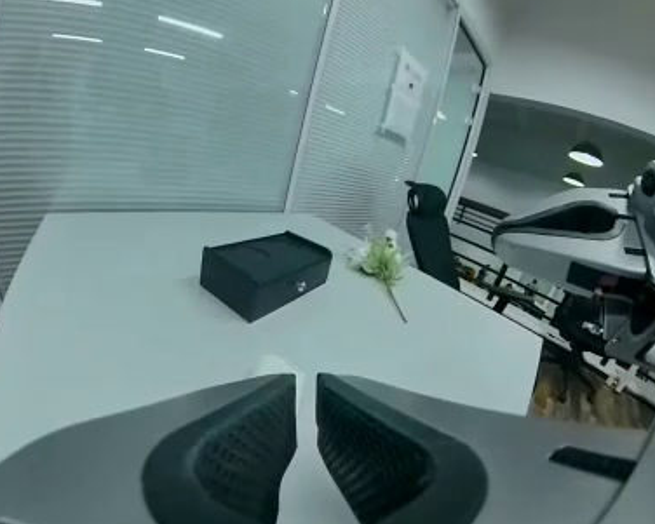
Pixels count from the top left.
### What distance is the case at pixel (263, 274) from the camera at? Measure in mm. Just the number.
443

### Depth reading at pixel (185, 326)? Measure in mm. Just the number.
370

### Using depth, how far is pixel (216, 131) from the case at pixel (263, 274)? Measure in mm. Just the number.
670

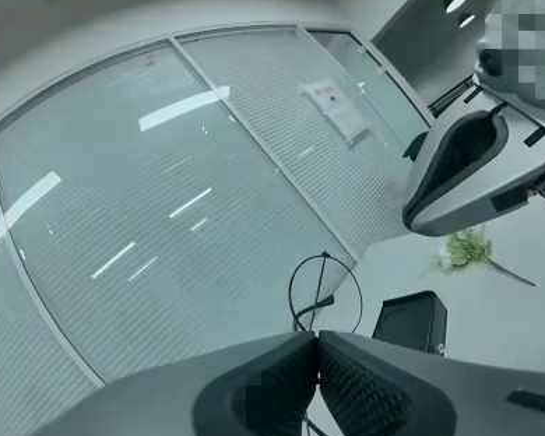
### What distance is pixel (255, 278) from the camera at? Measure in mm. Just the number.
849

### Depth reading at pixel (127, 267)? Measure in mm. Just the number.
719

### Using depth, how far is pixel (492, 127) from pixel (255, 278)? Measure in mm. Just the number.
850

